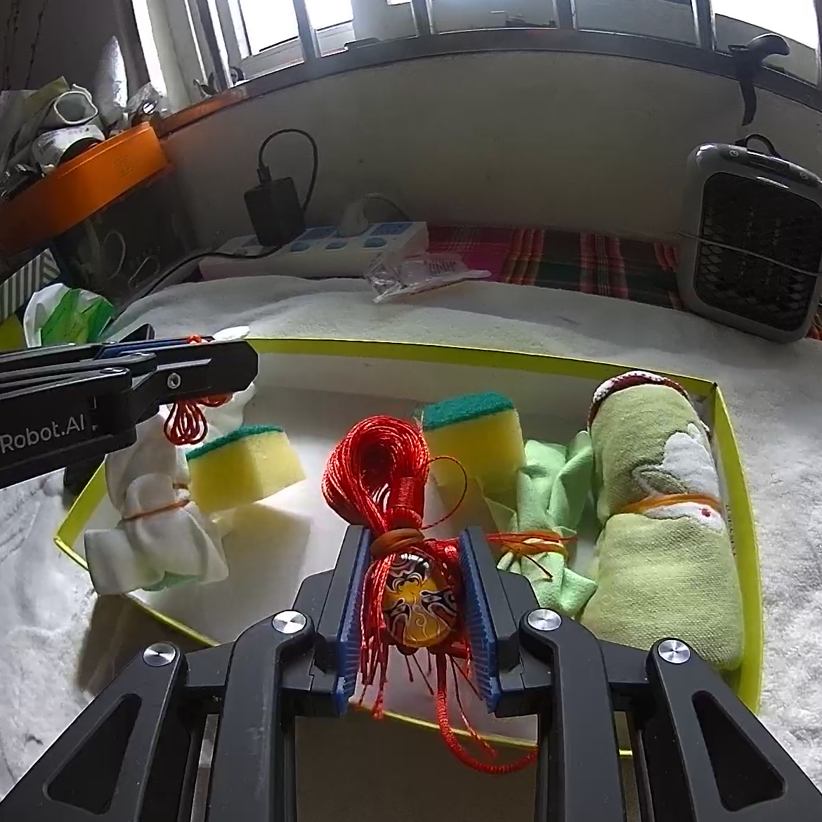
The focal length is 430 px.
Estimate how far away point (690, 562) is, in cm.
9.9
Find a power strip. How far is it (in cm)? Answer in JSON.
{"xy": [317, 255], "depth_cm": 36.7}
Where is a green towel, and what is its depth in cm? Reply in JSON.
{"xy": [551, 486], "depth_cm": 15.5}
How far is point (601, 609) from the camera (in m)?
0.11
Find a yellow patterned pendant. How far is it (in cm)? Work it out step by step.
Pixel: (419, 603)
Edges: (382, 605), (453, 593)
Apparent size = √((453 − 382)² + (605 − 593)²) = 72 px
Actual size ≈ 1.8 cm
Distance from the camera = focal length × actual size ÷ apparent size = 430 × 1.8 ÷ 72 = 10.8 cm
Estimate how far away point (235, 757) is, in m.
0.04
